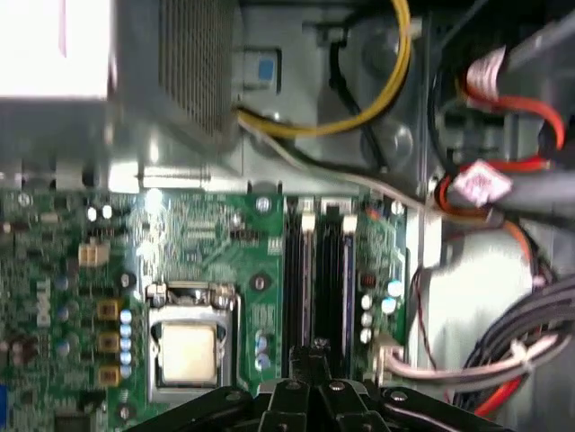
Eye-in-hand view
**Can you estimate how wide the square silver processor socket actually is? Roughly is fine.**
approximately 3 centimeters

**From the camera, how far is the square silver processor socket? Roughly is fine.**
approximately 19 centimeters

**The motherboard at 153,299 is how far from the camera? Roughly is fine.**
approximately 19 centimeters

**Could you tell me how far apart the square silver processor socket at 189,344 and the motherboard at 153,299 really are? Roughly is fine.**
approximately 3 centimeters

